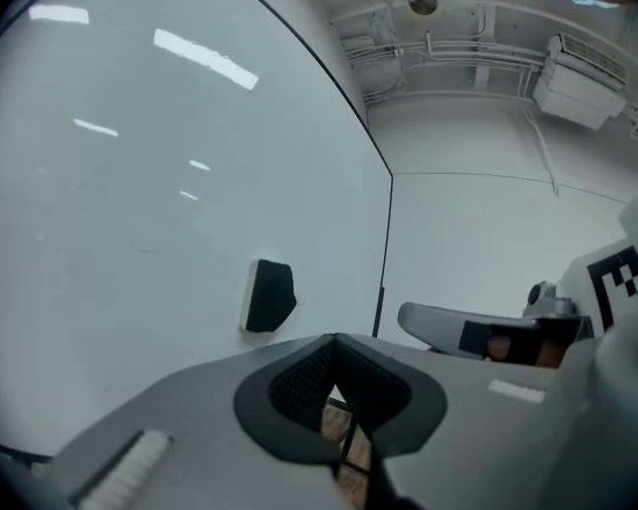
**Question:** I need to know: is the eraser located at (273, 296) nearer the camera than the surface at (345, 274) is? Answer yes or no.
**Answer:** Yes

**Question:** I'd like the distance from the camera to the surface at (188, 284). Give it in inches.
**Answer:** Approx. 7.9 inches

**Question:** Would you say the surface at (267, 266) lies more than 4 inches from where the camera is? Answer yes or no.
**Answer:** Yes

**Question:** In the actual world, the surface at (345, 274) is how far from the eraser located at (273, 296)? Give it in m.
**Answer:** Approx. 0.260 metres

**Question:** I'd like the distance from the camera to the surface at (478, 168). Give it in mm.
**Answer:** Approx. 1046 millimetres

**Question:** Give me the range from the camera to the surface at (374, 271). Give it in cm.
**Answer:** Approx. 66.0 centimetres

